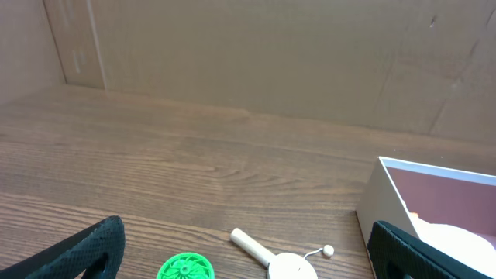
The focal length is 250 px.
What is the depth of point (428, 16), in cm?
48.5
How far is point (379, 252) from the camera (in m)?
0.089
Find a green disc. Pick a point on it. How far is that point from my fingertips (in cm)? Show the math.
Where the fingertips would meet: pixel (246, 229), depth ≈ 9.5 cm
Green disc: pixel (188, 266), depth ≈ 23.3 cm
Forward = object depth − fingertip depth = 23.3 − 9.5 = 13.8 cm
Right of the fingertips ≈ -5.5 cm
Down from the fingertips ≈ 8.3 cm
Total distance = √(forward² + right² + down²) = √(13.8² + (-5.5)² + 8.3²) = 17.0 cm
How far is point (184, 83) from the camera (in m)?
0.606
